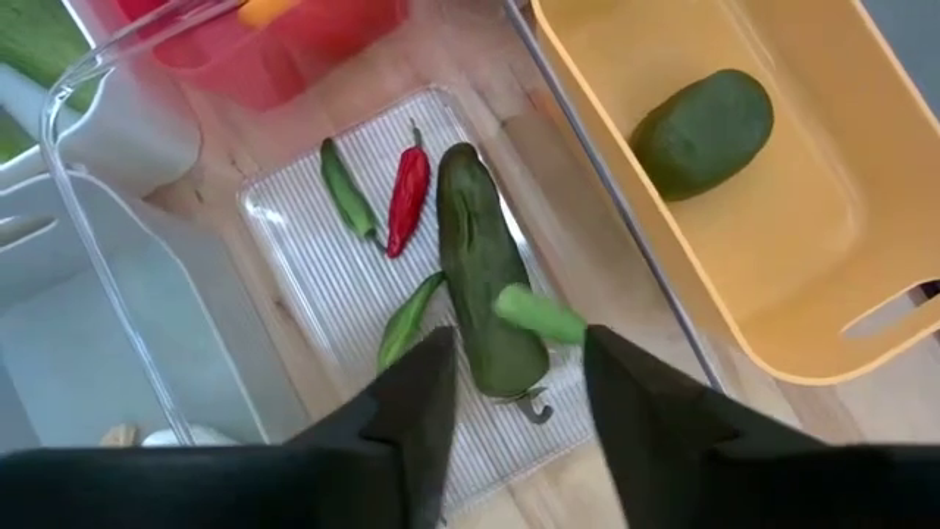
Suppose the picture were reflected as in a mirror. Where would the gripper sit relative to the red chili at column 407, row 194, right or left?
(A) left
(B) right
(A) left
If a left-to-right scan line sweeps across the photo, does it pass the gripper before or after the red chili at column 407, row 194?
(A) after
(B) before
(A) after
